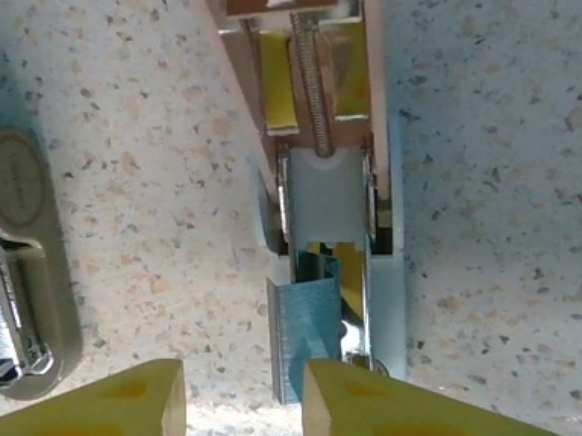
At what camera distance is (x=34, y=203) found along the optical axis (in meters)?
0.132

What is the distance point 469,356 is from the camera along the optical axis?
133mm

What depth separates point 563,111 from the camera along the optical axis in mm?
121

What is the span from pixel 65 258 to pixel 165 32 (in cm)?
6.0

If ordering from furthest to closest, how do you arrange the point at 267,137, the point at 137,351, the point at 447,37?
the point at 137,351
the point at 447,37
the point at 267,137

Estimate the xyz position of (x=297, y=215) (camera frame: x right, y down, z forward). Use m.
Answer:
(0.001, -0.001, 0.108)

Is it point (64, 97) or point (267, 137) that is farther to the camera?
point (64, 97)

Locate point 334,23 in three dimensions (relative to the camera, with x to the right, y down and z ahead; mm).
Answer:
(5, -24, 72)

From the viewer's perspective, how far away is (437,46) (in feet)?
0.401

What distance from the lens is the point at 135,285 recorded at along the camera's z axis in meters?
0.142

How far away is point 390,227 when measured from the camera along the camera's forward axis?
10.9 centimetres

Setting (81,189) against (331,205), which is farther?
(81,189)

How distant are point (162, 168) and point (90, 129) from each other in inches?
0.80

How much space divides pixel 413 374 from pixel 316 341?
0.031 m

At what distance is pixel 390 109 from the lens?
0.126 m

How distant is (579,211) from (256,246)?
0.219 ft

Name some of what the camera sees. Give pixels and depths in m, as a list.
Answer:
- speckled table [535,28]: 0.119 m
- olive stapler [14,186]: 0.125 m

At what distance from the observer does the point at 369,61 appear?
79mm
